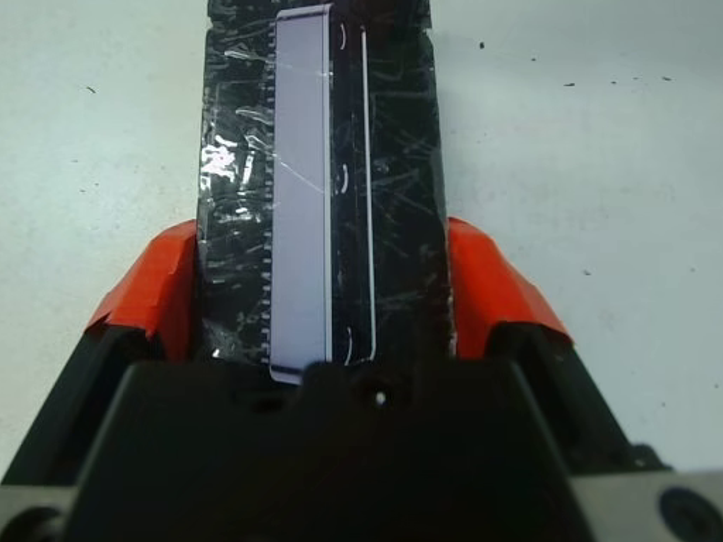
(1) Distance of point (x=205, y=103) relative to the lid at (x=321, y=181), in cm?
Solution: I'd say 3.9 centimetres.
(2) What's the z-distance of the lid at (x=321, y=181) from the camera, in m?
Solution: Estimated at 0.110 metres.
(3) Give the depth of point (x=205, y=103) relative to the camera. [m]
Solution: Point (x=205, y=103) sits about 0.112 metres away.
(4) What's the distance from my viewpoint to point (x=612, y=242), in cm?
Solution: Close to 15.1 centimetres.
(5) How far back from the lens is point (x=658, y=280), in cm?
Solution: It's 14.9 centimetres away.
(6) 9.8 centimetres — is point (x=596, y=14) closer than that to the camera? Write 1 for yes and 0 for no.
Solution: 0
